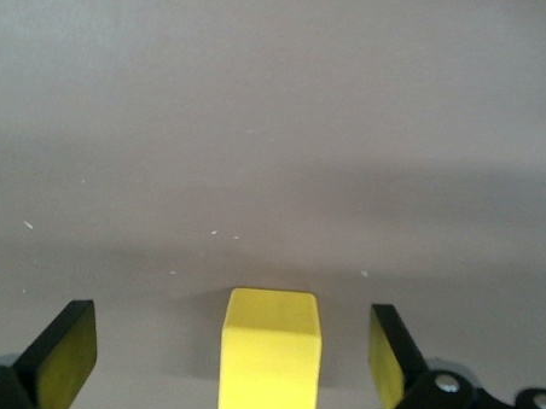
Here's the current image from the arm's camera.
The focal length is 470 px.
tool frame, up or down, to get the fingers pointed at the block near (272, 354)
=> down
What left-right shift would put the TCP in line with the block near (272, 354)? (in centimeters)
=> 1.4 cm right
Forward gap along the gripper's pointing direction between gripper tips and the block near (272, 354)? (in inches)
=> 2.2 in
